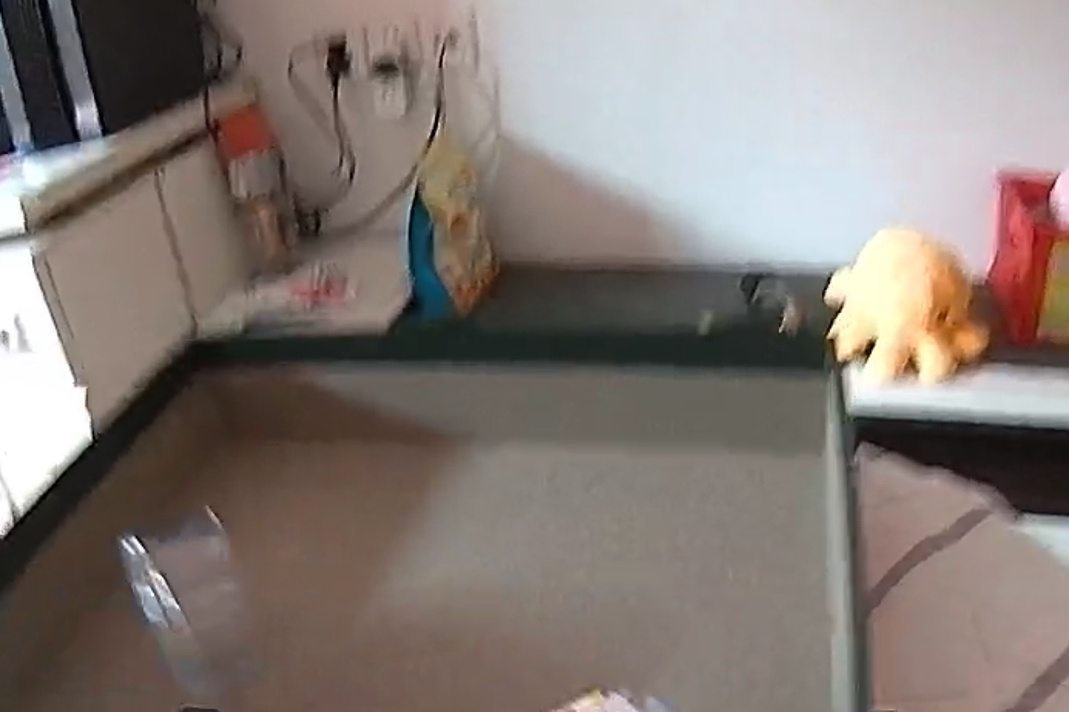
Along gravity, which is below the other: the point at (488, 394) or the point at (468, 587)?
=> The point at (468, 587).
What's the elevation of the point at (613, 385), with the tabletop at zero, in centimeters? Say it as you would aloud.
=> Three centimetres.
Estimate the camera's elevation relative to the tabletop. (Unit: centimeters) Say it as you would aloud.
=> Twenty-two centimetres.
